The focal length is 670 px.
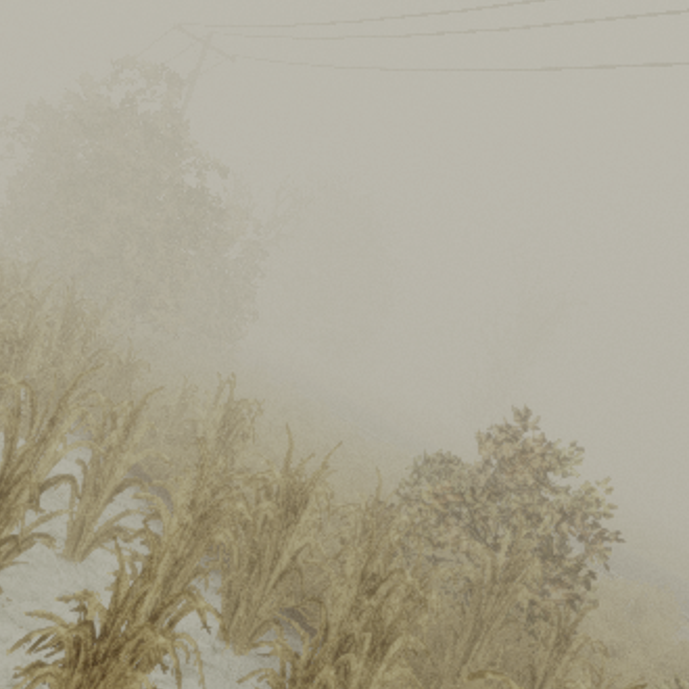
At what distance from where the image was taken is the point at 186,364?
19583 millimetres

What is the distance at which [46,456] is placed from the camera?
5195 millimetres

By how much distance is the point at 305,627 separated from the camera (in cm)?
693

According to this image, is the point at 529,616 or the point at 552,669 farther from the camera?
the point at 529,616

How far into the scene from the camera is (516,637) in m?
7.43

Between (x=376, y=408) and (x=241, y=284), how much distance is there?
15.3 m

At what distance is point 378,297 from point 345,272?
12.1 ft

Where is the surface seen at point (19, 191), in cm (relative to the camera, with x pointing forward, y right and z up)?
(2150, -1087, 511)

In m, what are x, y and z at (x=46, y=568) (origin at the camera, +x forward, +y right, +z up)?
(5.98, -2.75, -2.06)

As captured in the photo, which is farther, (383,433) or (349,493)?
(383,433)

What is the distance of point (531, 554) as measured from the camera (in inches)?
340

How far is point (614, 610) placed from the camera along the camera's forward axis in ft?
37.7

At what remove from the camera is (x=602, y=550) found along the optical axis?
845cm

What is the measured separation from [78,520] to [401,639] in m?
3.21

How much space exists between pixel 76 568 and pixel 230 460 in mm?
2519

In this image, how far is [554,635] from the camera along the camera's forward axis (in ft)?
20.8

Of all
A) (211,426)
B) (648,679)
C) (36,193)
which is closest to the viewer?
(211,426)

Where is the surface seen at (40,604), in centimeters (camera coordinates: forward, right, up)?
(542, -255, -216)

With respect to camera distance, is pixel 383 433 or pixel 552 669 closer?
pixel 552 669

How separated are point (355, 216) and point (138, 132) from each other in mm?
31461

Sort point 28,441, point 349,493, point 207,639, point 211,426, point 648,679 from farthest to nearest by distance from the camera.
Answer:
point 349,493 → point 648,679 → point 211,426 → point 207,639 → point 28,441

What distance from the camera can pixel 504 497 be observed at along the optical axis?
8519 mm
